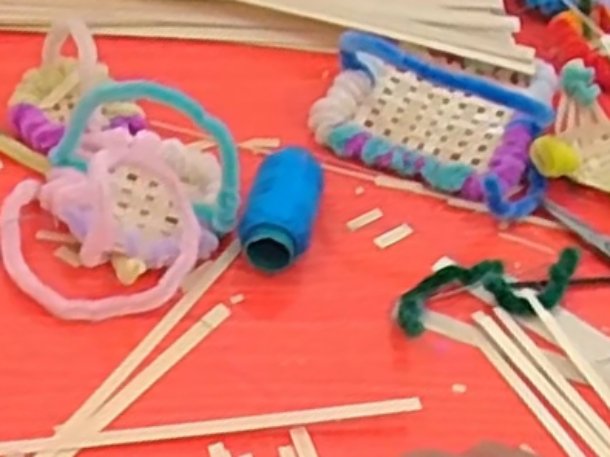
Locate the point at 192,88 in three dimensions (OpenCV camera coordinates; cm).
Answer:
(-5.3, -6.5, 45.9)

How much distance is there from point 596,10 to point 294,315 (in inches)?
10.59

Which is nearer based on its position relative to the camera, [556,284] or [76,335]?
[76,335]

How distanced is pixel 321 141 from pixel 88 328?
0.460ft

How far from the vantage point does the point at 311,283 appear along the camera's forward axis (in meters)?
0.369

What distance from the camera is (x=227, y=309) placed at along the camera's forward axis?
1.156 ft

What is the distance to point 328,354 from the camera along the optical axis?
0.344 meters

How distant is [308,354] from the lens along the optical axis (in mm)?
343

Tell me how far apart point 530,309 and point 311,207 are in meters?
0.089

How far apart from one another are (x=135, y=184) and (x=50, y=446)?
121 mm

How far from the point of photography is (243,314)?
352 millimetres

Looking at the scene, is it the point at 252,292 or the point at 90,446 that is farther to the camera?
the point at 252,292

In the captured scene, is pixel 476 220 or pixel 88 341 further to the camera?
pixel 476 220

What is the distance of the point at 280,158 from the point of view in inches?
14.97

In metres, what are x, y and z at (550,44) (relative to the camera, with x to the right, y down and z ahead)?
(0.120, -0.090, 0.495)

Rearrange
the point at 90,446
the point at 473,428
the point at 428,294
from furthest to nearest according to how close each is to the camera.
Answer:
the point at 428,294 → the point at 473,428 → the point at 90,446

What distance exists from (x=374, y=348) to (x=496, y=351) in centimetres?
4.4

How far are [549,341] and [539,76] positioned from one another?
158 mm

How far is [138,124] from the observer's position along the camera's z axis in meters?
0.406

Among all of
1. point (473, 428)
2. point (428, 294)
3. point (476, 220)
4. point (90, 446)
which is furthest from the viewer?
point (476, 220)

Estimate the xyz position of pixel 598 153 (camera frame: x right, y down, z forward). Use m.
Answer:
(0.130, -0.033, 0.444)

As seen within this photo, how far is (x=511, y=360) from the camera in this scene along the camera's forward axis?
35.3 centimetres

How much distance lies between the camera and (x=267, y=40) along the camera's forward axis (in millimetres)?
477
